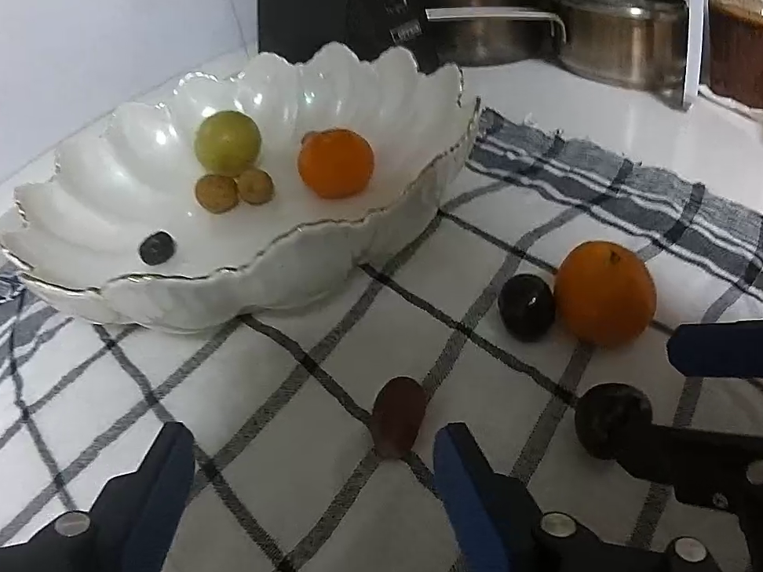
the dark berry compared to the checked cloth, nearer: the checked cloth
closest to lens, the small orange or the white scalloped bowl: the white scalloped bowl
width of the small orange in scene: 45 millimeters
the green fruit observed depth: 309 millimeters
